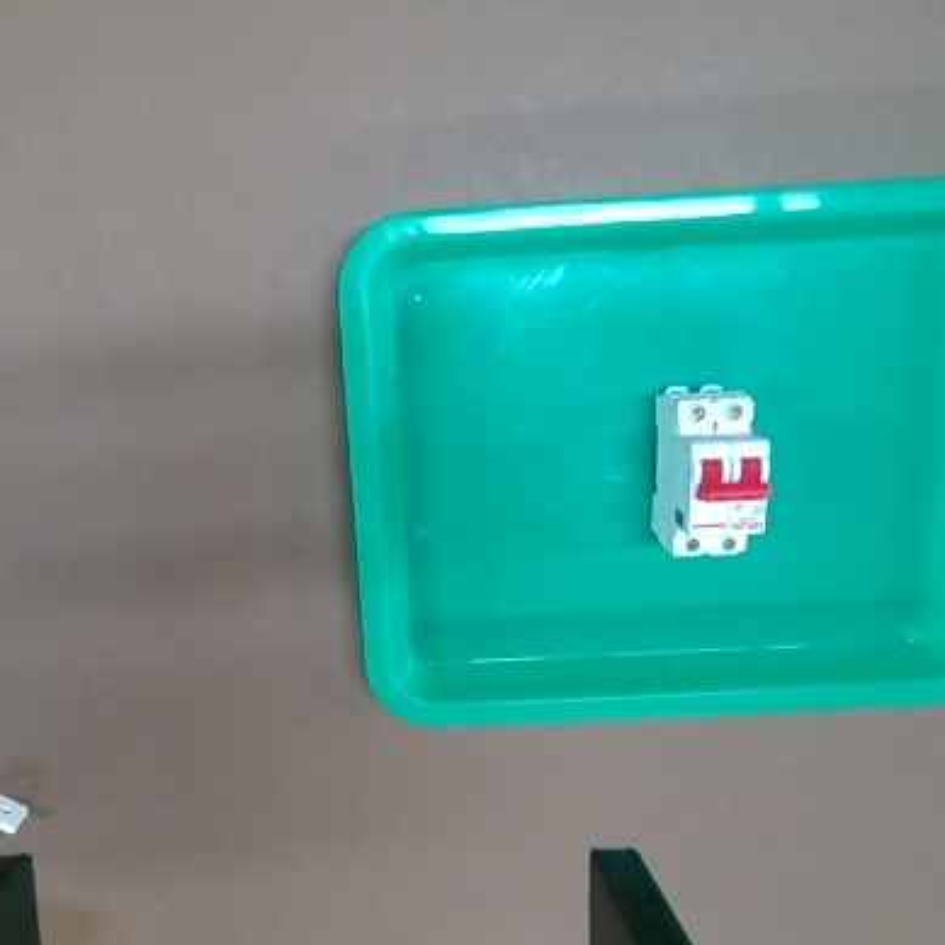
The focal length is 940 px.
Q: What's the span of the breaker at (713, 460) along its longest direction? Answer in a sentence.
A: That's around 8.1 centimeters.
